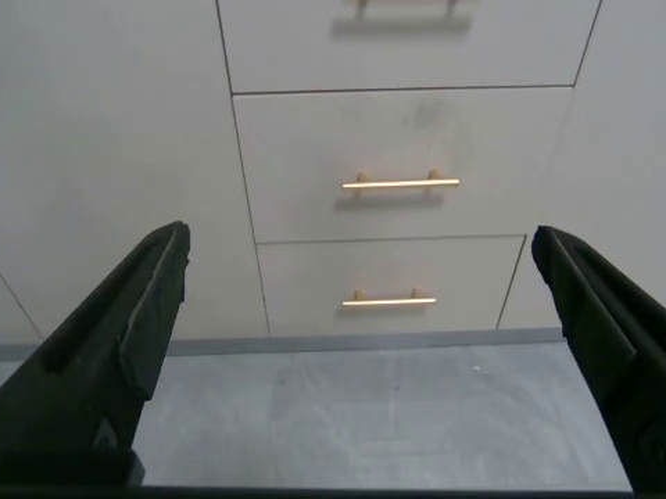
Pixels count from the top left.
### I'm trying to tell which is farther from the camera, the spot at column 403, row 161 or the spot at column 516, row 289.
A. the spot at column 516, row 289
B. the spot at column 403, row 161
A. the spot at column 516, row 289

### Can you tell me whether the spot at column 85, row 89 or the spot at column 511, row 160 is closer to the camera?
A. the spot at column 85, row 89
B. the spot at column 511, row 160
A. the spot at column 85, row 89

### I want to know how far the spot at column 10, row 173 is from the camera.
A. 1162 mm
B. 173 mm
C. 326 mm
D. 616 mm
D. 616 mm

### i need the depth for the spot at column 93, row 251
A. 1047 mm
B. 1535 mm
C. 715 mm
D. 2251 mm
C. 715 mm

### What distance separates the spot at column 290, row 201 from the camera?
A. 666 mm
B. 394 mm
A. 666 mm

### Measure the spot at column 85, row 89 to the spot at column 511, row 160, straight line.
A. 274 mm
B. 560 mm
B. 560 mm

### For the log: distance between the spot at column 93, row 251 and the spot at column 290, row 201?
A. 167 mm
B. 642 mm
C. 85 mm
D. 328 mm
D. 328 mm

